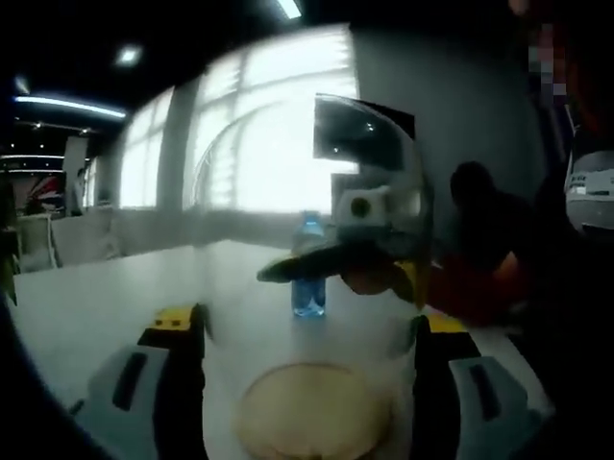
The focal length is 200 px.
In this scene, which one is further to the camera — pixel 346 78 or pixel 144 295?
pixel 346 78

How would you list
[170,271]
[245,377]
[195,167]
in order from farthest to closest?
[195,167], [170,271], [245,377]

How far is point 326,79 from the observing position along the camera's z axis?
1305mm

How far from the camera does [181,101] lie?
184.4 cm

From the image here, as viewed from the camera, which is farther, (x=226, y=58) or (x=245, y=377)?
(x=226, y=58)

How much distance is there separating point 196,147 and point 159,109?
1.38 meters

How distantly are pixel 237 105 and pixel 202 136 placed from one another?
506 mm

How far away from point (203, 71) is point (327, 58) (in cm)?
162.1

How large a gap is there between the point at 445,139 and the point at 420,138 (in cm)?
18.7

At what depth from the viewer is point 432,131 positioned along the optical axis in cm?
105.4

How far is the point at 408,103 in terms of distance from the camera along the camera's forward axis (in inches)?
43.03

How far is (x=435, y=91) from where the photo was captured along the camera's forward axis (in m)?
1.00

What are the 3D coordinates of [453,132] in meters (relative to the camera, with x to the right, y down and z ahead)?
(0.995, -0.661, 0.999)

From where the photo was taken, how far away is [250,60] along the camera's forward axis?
4.923 feet

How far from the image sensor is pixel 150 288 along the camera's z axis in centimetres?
42.5

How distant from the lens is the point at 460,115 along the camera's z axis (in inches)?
37.59

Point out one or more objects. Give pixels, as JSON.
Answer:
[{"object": "Mizone", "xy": [309, 296]}, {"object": "counter", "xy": [94, 288]}]

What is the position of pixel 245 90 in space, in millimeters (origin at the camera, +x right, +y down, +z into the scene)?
(-596, -1316, 1539)
